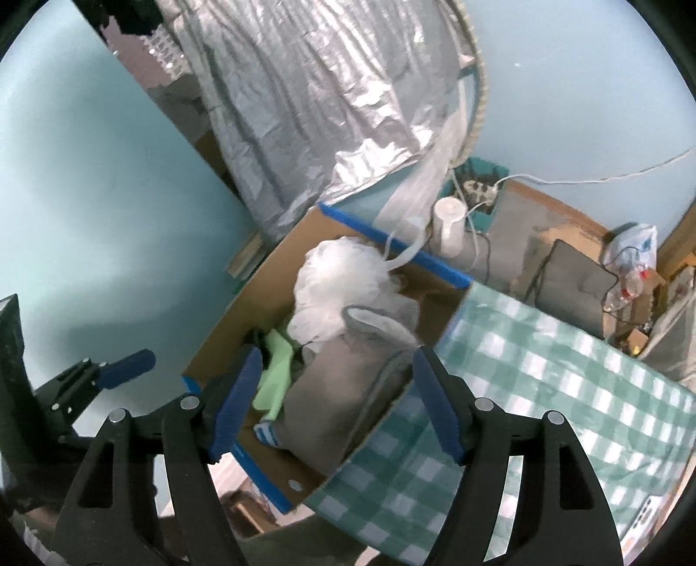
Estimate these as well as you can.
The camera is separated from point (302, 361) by 12.8 inches.
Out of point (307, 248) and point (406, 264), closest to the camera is point (406, 264).
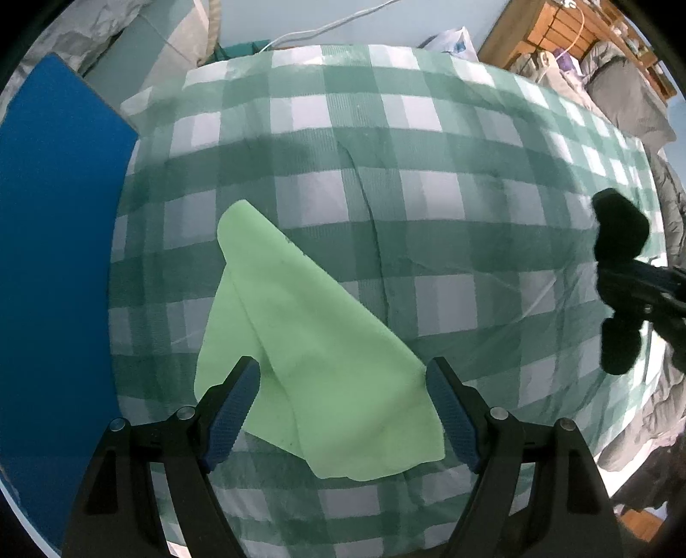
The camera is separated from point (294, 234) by 4.9 inches.
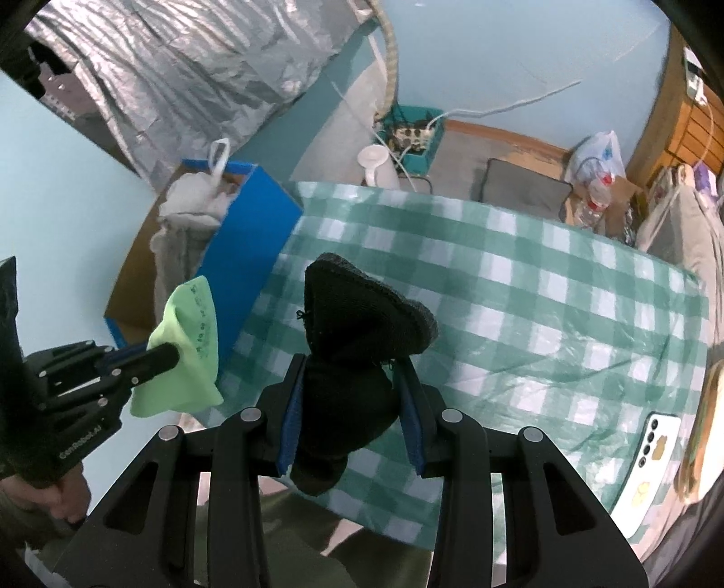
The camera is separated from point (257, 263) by 13.2 inches.
